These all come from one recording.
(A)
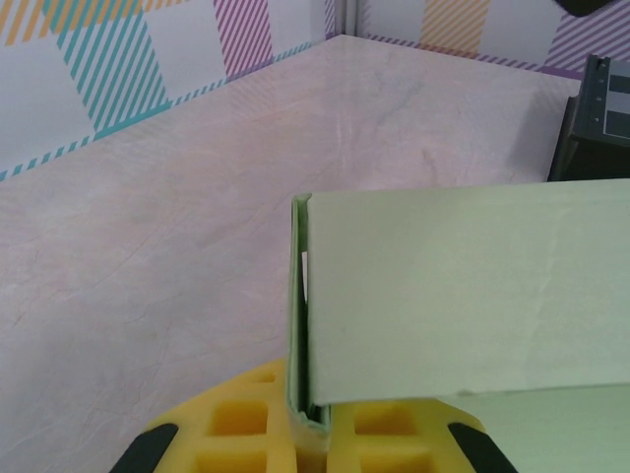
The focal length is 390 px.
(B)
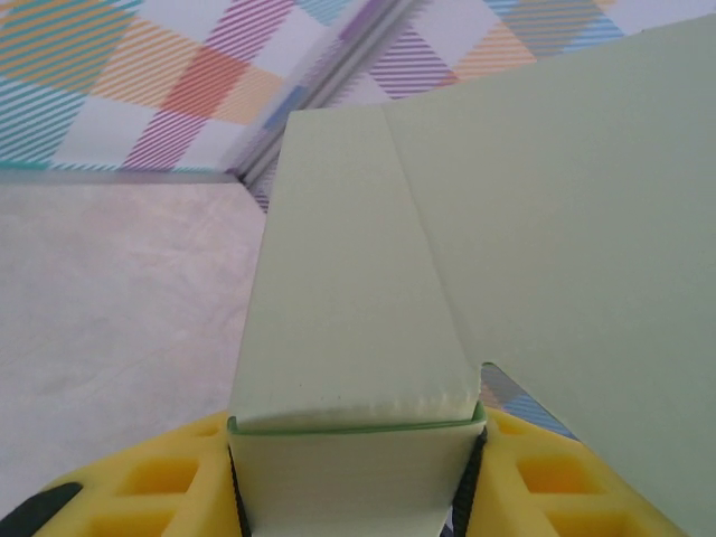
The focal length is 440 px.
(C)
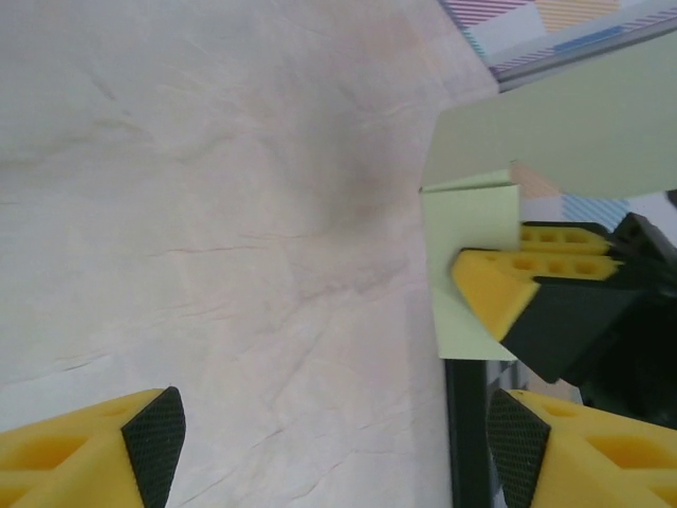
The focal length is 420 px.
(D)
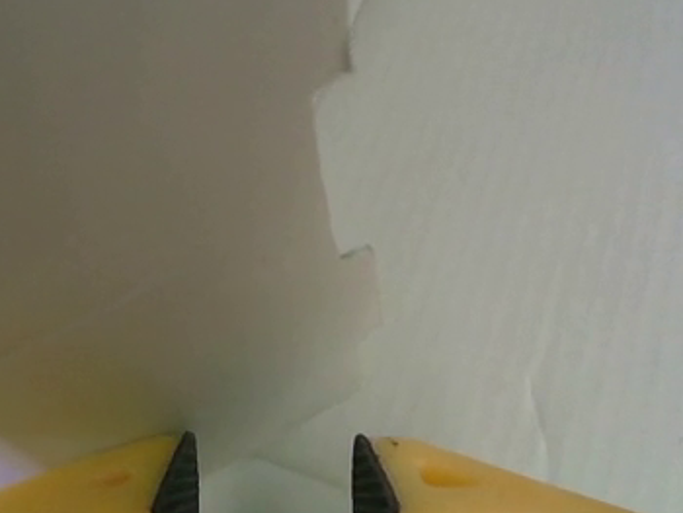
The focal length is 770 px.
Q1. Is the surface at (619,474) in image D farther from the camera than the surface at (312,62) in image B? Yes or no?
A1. No

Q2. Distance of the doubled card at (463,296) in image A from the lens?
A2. 6 cm

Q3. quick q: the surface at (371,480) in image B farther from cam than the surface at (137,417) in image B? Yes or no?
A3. No

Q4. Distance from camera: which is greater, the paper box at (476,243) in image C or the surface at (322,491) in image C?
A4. The surface at (322,491) in image C

